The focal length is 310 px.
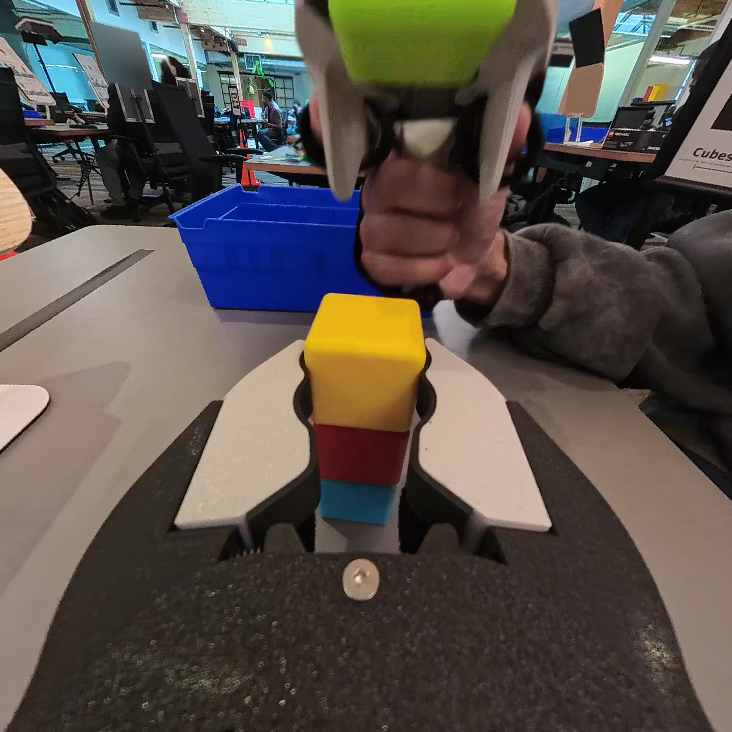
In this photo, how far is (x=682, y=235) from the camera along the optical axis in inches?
11.76

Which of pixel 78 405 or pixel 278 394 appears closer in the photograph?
pixel 278 394

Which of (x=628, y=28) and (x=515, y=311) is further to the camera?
(x=628, y=28)

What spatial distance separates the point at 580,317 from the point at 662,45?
7.137 metres

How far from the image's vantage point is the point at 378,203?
168 millimetres

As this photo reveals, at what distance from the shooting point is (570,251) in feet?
0.897

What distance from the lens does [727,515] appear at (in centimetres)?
19.5

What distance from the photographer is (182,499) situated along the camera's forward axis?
6.5 centimetres

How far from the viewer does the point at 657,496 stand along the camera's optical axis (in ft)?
0.667

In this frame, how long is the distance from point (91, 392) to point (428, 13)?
31.6cm

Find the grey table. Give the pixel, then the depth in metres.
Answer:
(119, 356), 0.289 metres

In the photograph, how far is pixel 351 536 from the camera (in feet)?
0.570

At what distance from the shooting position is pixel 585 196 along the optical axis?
7.572 feet

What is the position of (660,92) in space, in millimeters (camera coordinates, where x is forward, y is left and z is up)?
(4012, -3843, 3569)

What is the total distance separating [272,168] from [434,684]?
1.809 m

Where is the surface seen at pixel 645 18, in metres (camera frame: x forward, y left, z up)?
(3.915, -3.560, 4.434)

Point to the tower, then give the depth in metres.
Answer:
(362,412), 0.117 metres

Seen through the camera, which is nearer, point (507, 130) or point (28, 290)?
point (507, 130)

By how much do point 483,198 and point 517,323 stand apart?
0.639 ft
